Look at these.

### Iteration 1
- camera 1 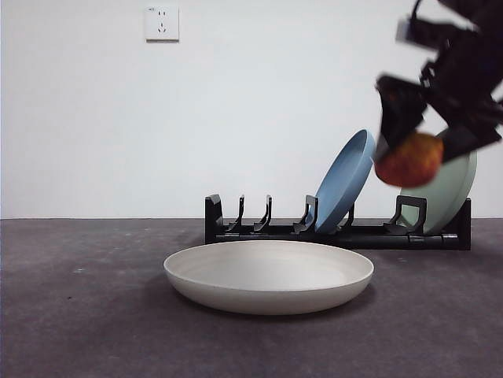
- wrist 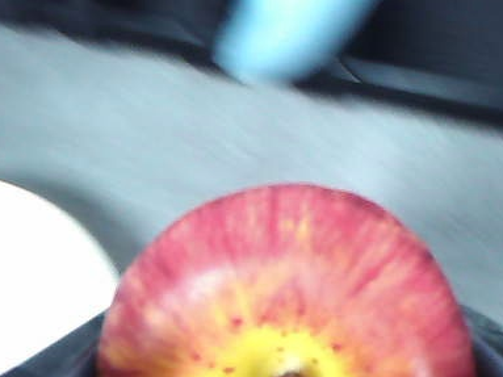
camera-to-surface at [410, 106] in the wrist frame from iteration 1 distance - 272 millimeters.

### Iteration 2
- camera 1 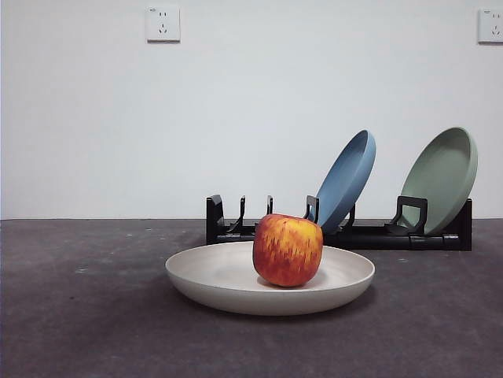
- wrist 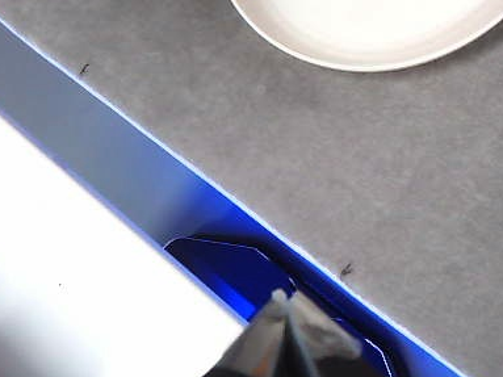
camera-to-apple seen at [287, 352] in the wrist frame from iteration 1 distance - 90 millimeters.
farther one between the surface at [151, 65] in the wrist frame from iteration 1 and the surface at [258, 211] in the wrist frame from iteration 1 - The surface at [151, 65] in the wrist frame from iteration 1.
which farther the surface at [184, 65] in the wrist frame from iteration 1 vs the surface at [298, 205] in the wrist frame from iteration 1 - The surface at [184, 65] in the wrist frame from iteration 1.
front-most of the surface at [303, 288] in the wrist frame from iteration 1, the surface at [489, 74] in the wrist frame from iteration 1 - The surface at [303, 288] in the wrist frame from iteration 1.
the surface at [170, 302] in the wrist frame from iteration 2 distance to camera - 350 millimeters.
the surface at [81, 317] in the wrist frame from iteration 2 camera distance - 363 millimeters.
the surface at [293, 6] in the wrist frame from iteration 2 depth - 364 millimeters.
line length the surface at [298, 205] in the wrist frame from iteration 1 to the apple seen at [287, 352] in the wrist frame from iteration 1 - 24 millimeters.
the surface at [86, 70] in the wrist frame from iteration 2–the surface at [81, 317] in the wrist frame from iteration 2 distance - 159 millimeters.
